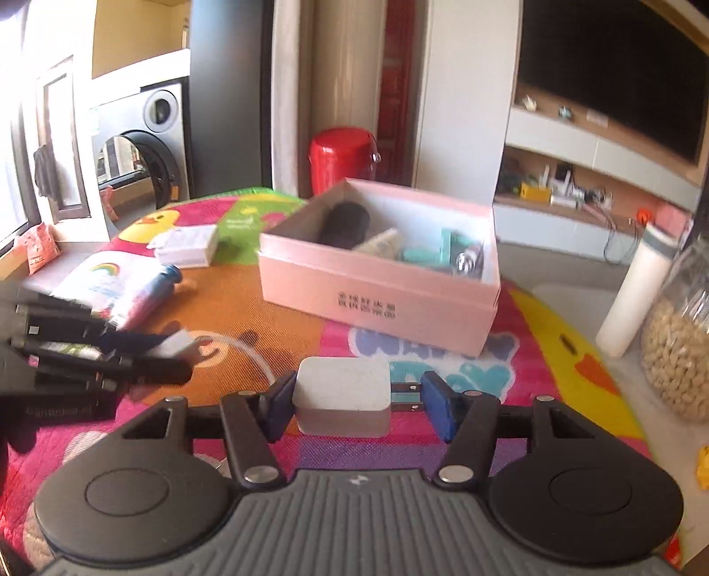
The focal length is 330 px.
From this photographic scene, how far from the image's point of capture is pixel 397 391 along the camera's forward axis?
0.130 metres

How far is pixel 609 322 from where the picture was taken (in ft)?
1.418

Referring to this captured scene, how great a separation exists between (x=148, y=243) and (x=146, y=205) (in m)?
1.331

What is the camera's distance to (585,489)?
4.3 centimetres

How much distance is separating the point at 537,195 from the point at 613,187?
0.743m

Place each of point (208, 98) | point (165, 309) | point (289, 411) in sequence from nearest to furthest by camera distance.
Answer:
point (289, 411)
point (165, 309)
point (208, 98)

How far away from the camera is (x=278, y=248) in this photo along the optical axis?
266 mm

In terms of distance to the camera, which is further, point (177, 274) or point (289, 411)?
point (177, 274)

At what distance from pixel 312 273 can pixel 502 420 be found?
20.6 centimetres

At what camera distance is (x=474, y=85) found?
4.184 ft

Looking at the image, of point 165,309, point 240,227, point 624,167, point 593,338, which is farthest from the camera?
point 624,167

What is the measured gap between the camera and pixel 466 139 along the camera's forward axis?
144.5 cm

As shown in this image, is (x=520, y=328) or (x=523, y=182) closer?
(x=520, y=328)

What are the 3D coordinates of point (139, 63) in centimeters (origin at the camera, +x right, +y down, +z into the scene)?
(-94.7, -102.2, 90.6)

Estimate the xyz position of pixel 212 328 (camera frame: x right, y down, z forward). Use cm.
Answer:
(-12.6, 2.5, 26.7)

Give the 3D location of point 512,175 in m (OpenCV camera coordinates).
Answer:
(0.907, -0.736, 1.705)

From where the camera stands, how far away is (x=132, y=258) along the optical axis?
35.2 cm

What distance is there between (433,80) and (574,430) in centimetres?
165.9

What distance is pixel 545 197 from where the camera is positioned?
1679mm

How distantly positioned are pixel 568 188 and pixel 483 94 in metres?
0.937

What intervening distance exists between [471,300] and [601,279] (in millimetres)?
1911

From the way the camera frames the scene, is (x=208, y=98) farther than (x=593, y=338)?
Yes

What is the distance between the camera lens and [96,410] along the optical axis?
0.095 meters
